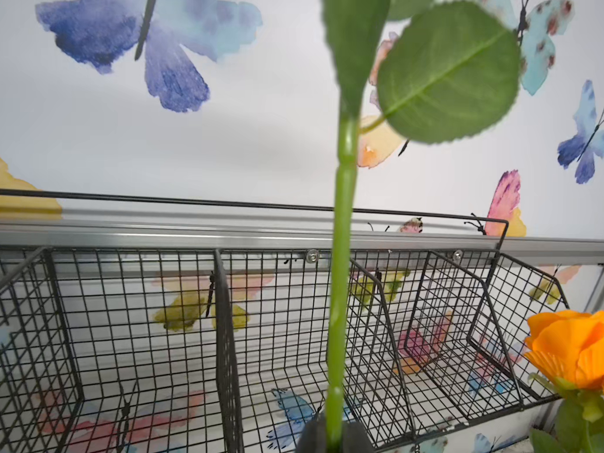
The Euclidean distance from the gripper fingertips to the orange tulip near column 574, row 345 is 22.1cm.
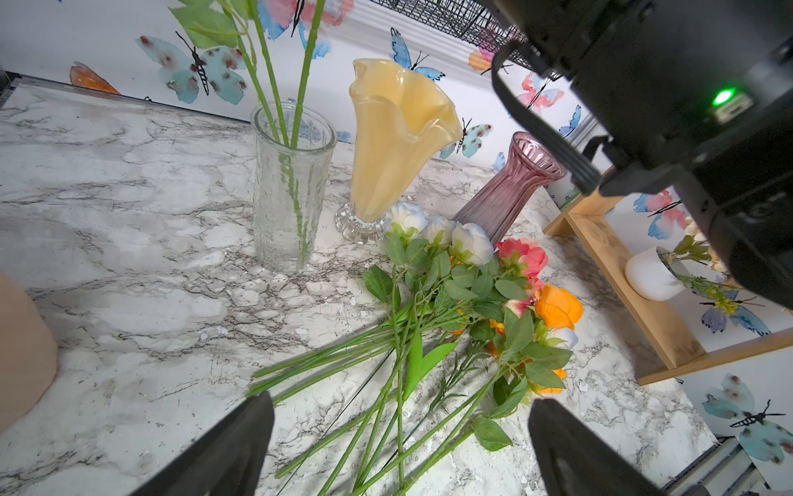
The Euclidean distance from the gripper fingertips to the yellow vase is 26.6cm.
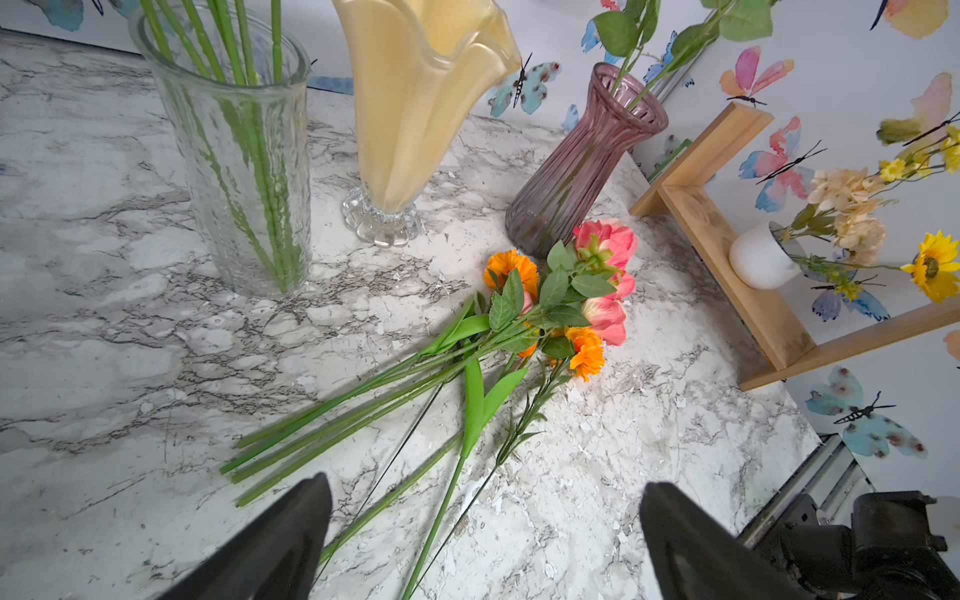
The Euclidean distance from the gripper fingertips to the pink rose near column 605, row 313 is 32.7cm.
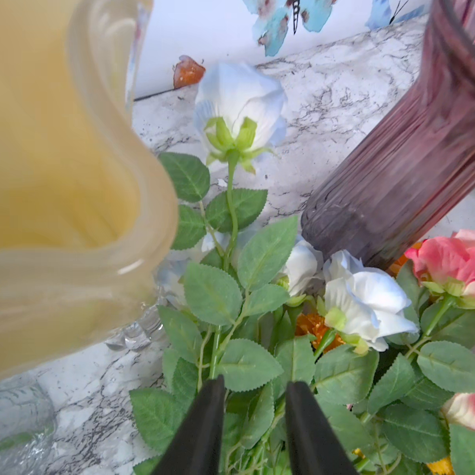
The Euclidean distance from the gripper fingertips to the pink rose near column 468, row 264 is 19.7cm.
